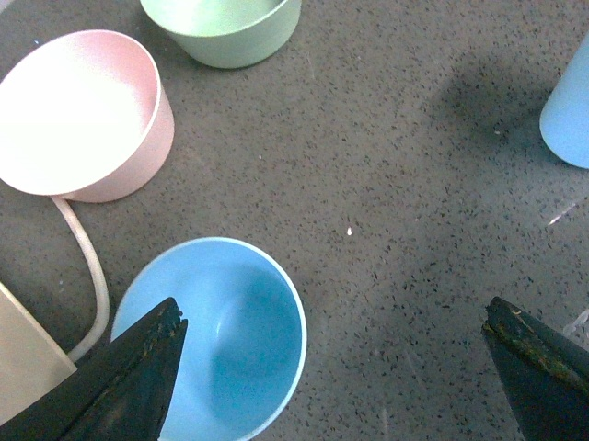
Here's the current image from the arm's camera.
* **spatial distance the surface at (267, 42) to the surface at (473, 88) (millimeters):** 141
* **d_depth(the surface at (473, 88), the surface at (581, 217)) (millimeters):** 33
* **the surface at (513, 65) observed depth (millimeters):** 241
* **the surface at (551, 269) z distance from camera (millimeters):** 202
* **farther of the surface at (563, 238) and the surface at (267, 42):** surface at (267, 42)
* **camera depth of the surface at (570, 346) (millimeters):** 77
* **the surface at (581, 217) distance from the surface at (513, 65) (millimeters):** 108
